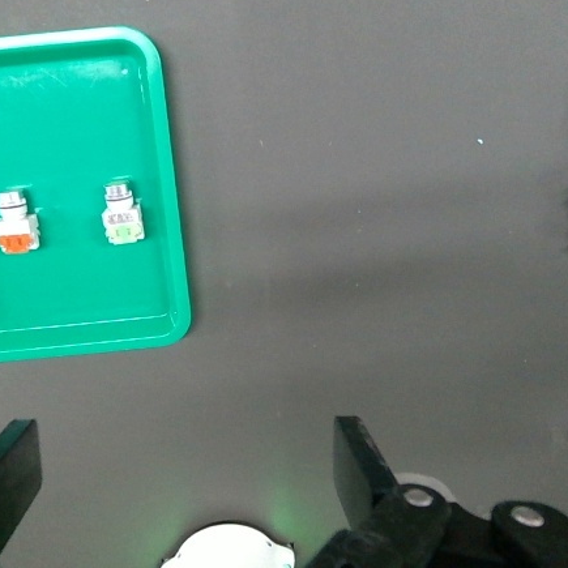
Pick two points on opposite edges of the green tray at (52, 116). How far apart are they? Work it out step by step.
Physical span ~ 33.4 cm
Opposite edges: (16, 37), (54, 356)
Apparent span = sqrt((54 - 16)**2 + (356 - 37)**2) = 321 px
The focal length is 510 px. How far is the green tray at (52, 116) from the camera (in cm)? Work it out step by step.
Distance from the camera = focal length * physical span / apparent span = 510 * 33.4 / 321 = 53.1 cm
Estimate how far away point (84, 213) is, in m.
0.548
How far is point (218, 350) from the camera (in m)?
0.605
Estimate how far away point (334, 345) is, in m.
0.608
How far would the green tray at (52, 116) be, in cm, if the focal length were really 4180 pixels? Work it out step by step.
Distance from the camera = focal length * physical span / apparent span = 4180 * 33.4 / 321 = 434.9 cm
